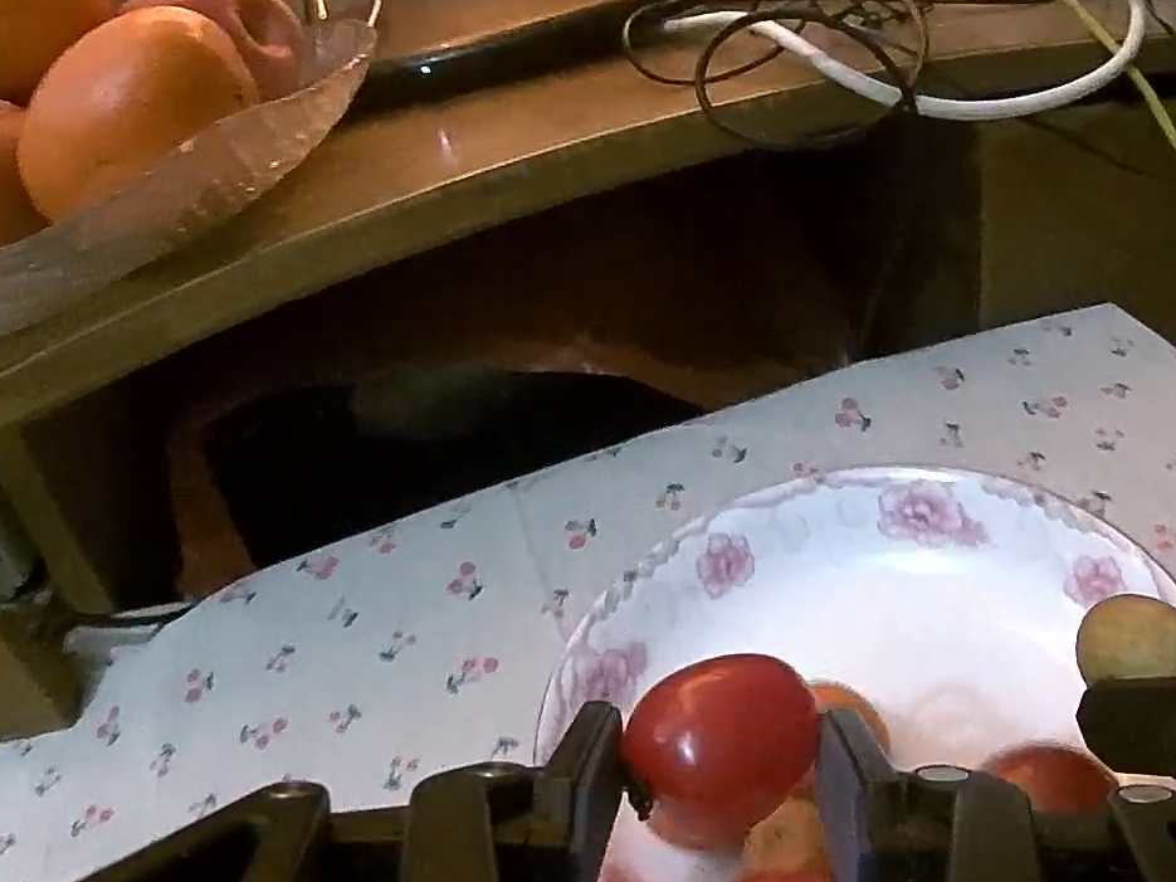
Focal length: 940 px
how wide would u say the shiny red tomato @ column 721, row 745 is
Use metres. about 0.034 m
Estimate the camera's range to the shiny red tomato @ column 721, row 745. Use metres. about 0.143 m
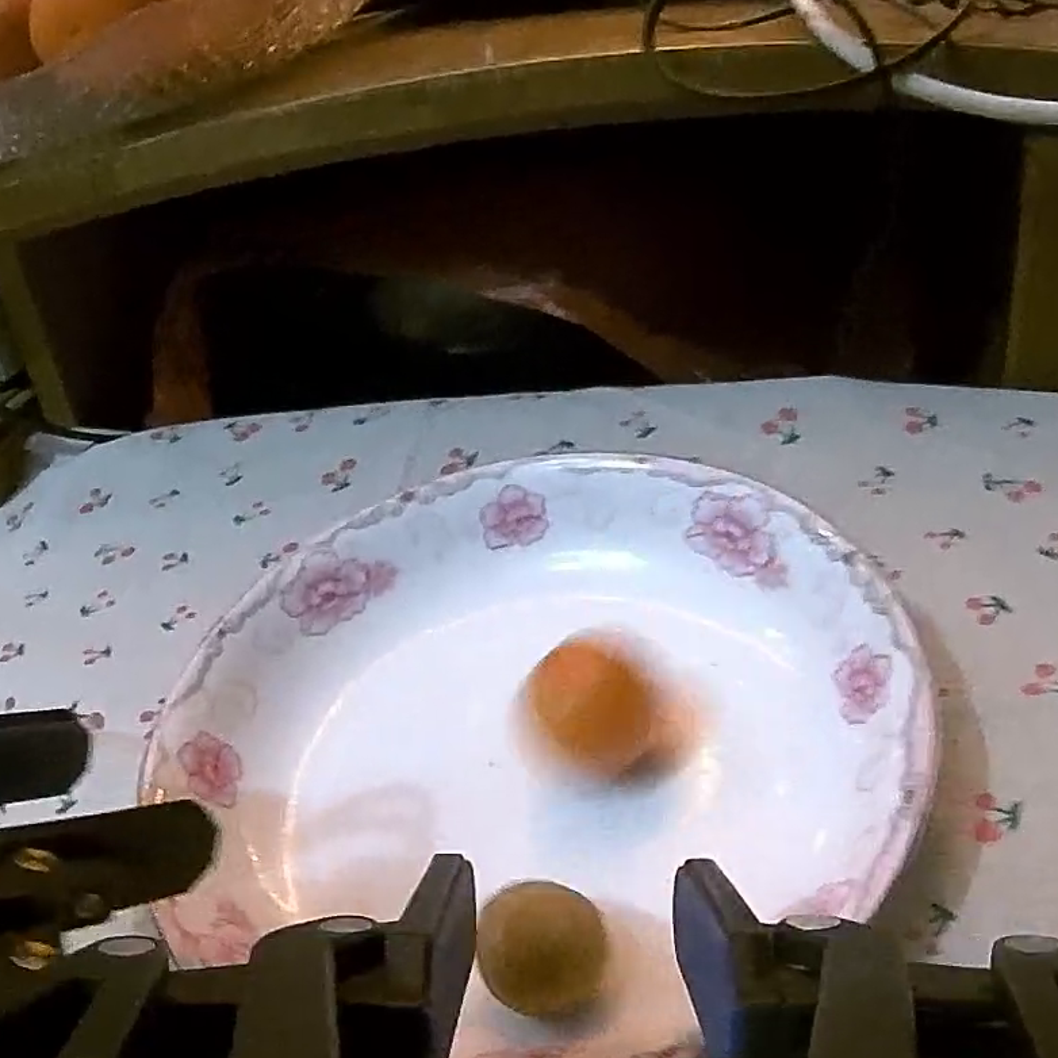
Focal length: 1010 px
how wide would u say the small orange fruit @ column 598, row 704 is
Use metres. about 0.027 m
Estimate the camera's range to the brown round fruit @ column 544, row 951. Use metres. about 0.184 m
